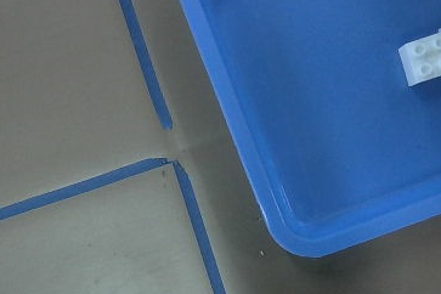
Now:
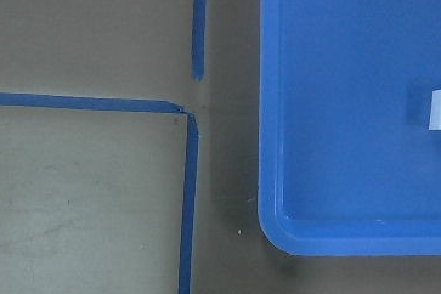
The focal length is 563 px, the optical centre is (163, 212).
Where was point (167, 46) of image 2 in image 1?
[130, 110]
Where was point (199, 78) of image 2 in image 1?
[170, 126]
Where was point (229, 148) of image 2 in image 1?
[221, 179]
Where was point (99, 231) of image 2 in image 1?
out of view
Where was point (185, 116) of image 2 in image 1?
[170, 165]
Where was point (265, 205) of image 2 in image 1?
[272, 220]
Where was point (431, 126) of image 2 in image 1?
[410, 83]
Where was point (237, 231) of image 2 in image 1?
[259, 253]
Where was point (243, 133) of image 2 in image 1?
[229, 160]
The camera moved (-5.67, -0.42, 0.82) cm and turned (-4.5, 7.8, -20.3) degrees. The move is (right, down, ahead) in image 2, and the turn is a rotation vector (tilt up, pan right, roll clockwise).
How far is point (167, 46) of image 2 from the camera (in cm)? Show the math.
Match in image 1: (130, 110)
Lens distortion: small
Without the rotation = (130, 110) rotated by (4.5, -7.8, 20.3) degrees = (99, 44)
Disparity in x = 99 − 167 = -68 px
Pixels from centre = 99 − 163 = -64 px
Depth = (focal length × move right − pixels from centre × move ahead) ÷ disparity = (563 × (-5.67) − (-64) × 0.82) ÷ (-68) = (-3192.21 − (-52.48)) ÷ (-68) = -3139.73 ÷ (-68) = 46.2 cm
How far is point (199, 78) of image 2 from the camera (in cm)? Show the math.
Match in image 1: (170, 126)
Lens distortion: small
Without the rotation = (170, 126) rotated by (4.5, -7.8, 20.3) degrees = (132, 75)
Disparity in x = 132 − 199 = -67 px
Pixels from centre = 132 − 163 = -31 px
Depth = (focal length × move right − pixels from centre × move ahead) ÷ disparity = (563 × (-5.67) − (-31) × 0.82) ÷ (-67) = (-3192.21 − (-25.42)) ÷ (-67) = -3166.79 ÷ (-67) = 47.3 cm
